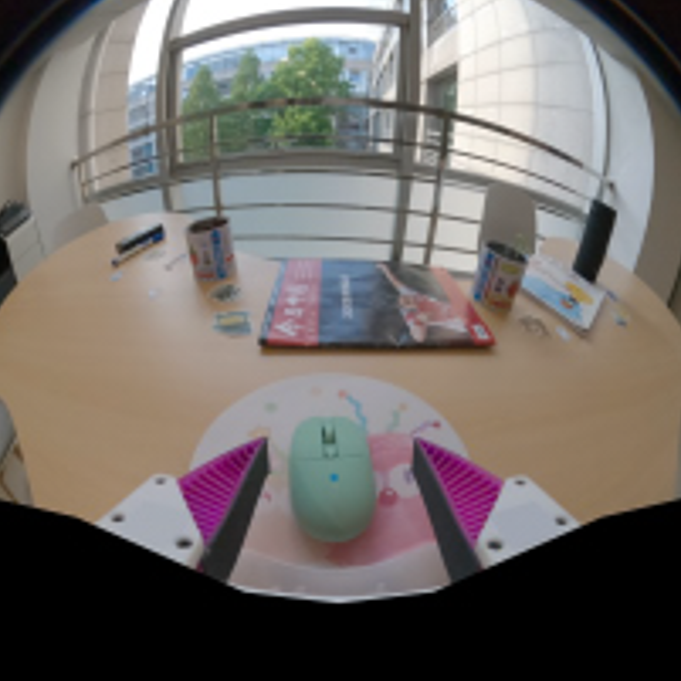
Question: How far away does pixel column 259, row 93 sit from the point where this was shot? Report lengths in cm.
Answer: approximately 116cm

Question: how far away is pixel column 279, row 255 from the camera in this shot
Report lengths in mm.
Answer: approximately 1857mm

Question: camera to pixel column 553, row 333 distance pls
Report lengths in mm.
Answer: approximately 365mm

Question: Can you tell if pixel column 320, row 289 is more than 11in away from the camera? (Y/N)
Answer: Y

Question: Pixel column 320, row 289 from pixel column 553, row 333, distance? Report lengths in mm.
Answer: approximately 360mm

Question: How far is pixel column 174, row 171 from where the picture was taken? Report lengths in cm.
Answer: approximately 150cm

